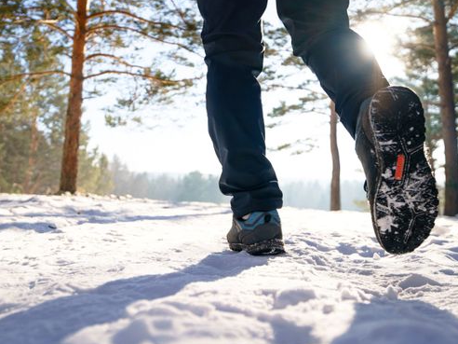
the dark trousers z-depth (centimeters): 113
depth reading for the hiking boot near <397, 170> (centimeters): 93
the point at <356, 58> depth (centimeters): 103
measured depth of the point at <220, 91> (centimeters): 114
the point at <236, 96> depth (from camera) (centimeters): 114
